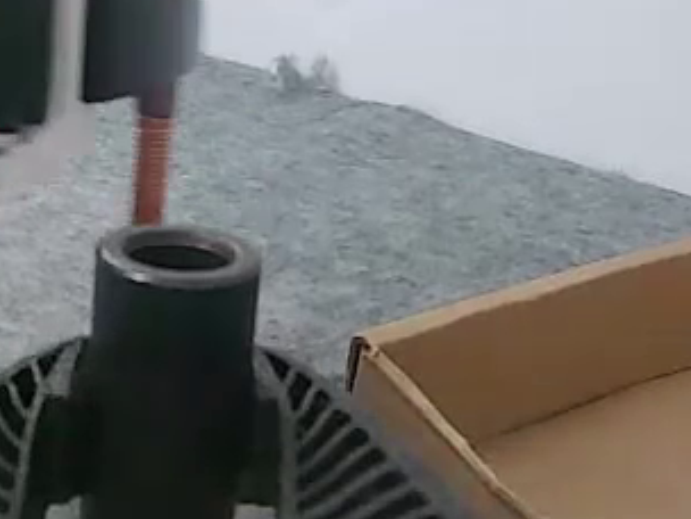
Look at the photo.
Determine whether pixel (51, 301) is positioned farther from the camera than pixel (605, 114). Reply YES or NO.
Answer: NO
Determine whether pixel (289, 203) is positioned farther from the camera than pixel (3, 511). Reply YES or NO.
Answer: YES
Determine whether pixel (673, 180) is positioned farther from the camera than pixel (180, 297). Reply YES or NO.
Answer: YES
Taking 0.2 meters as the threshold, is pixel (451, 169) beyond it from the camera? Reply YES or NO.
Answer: YES
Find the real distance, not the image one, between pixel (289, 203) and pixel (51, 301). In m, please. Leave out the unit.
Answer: 0.131
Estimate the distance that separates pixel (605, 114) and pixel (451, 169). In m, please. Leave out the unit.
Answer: 0.084
